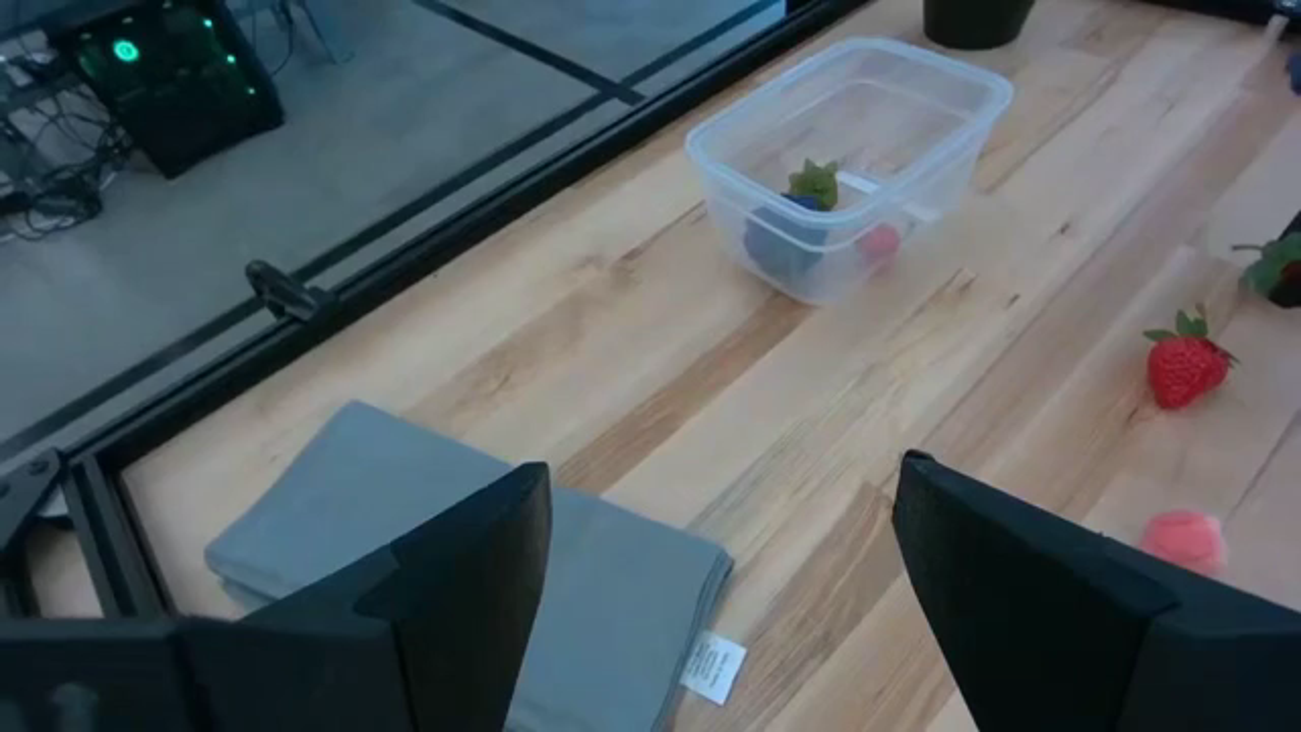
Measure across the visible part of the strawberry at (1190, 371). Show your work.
Physical size ~ 3.8 cm
Opposite edges: (1165, 329), (1204, 394)
Size in pixels = sqrt((1204 - 1165)**2 + (394 - 329)**2) = 76 px
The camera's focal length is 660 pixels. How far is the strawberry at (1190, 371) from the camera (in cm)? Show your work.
Depth = focal length * physical size / size in pixels = 660 * 3.8 / 76 = 33.0 cm
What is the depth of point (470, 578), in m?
0.074
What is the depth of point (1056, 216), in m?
0.427
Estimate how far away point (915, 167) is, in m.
0.347
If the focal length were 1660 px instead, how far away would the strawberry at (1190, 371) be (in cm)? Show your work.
Depth = focal length * physical size / size in pixels = 1660 * 3.8 / 76 = 83.0 cm
